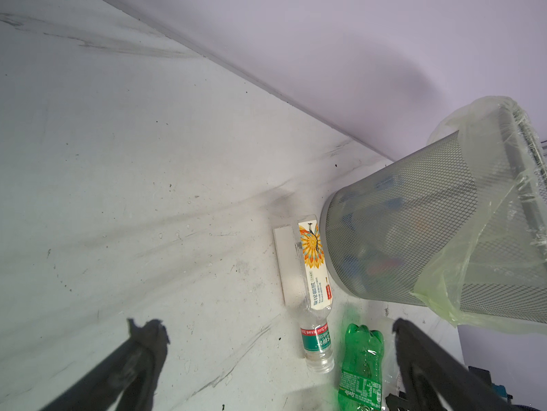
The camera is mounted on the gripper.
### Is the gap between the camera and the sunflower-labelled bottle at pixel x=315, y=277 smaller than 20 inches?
yes

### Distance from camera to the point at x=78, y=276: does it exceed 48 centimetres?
no

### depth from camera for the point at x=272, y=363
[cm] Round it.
32 centimetres

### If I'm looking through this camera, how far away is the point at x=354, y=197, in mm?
391 millimetres

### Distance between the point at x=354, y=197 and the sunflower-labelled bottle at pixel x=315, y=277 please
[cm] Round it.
15 centimetres

